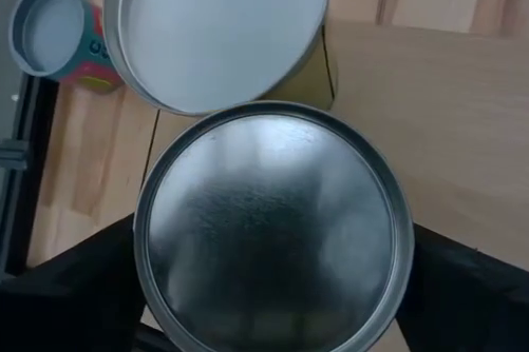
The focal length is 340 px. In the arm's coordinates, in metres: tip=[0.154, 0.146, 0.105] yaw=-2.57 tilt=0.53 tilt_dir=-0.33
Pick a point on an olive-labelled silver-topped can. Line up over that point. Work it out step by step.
Olive-labelled silver-topped can: at (274, 229)
Spot straight below the gripper: (271, 227)
Error right in the picture ≈ 0.008 m
Error up in the picture ≈ 0.003 m
Picture right, in the arm's axes = (cos(yaw), sin(yaw)) = (cos(-2.57), sin(-2.57)) = (-0.841, -0.541)
Picture up, in the arm's axes = (-sin(yaw), cos(yaw)) = (0.541, -0.841)
Move = error right × picture right + error up × picture up = 0.008 × (-0.841, -0.541) + 0.003 × (0.541, -0.841) = (-0.005, -0.007) m
Target = tip + move = (0.154, 0.146) + (-0.005, -0.007) = (0.149, 0.139) m
Length of the move = √((-0.005)² + (-0.007)²) = 0.009 m
Lined up to begin with (within 0.02 m)? 0.009 < 0.02, so yes
